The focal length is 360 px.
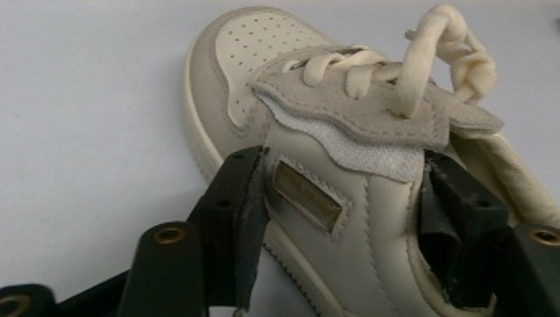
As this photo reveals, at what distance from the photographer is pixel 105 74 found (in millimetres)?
155

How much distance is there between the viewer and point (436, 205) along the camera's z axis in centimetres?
7.5

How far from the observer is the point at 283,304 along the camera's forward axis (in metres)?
0.120

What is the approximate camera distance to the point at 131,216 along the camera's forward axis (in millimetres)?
125

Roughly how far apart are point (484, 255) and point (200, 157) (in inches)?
3.93

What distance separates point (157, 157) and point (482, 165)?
112 mm

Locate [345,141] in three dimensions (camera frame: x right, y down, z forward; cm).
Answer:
(1.5, -0.4, 8.1)

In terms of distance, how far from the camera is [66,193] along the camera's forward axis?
125 millimetres

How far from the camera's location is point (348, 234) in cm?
9.1

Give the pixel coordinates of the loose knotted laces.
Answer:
[446,48]

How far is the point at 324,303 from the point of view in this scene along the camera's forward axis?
0.106 meters

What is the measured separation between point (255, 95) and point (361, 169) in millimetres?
38

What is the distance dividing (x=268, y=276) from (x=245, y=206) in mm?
57

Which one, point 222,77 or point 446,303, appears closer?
point 446,303

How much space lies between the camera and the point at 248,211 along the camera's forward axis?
0.255 feet

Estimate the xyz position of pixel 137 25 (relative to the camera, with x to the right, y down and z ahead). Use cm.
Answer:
(-6.8, -6.4, 17.5)

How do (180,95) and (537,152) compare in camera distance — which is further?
(537,152)

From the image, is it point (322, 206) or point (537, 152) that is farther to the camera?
point (537, 152)
